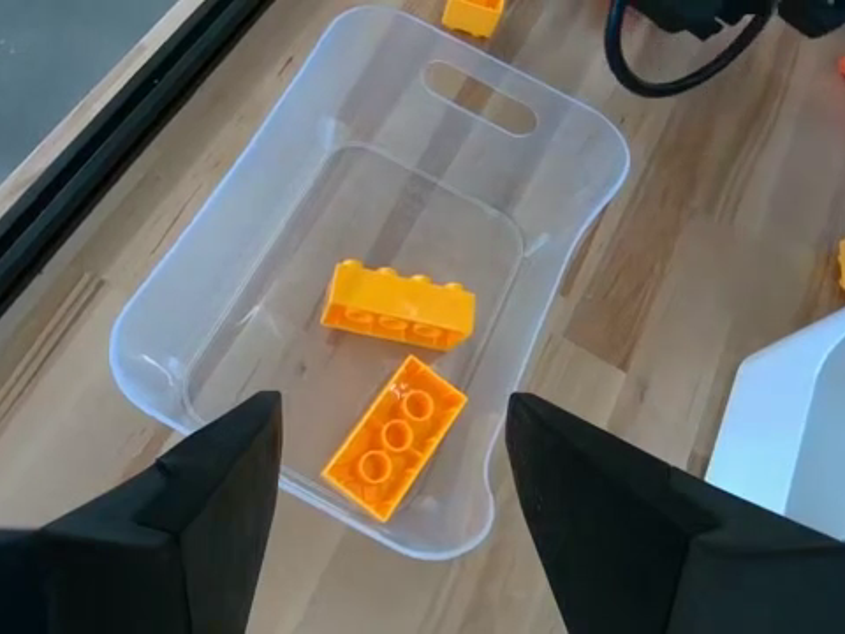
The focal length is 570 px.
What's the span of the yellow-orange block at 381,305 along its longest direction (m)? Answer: 0.066 meters
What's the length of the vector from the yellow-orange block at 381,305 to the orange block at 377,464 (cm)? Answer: 6.8 centimeters
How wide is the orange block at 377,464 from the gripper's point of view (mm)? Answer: 33 millimeters
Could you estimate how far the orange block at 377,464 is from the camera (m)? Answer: 0.240 meters
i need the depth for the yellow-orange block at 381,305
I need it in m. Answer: 0.252 meters
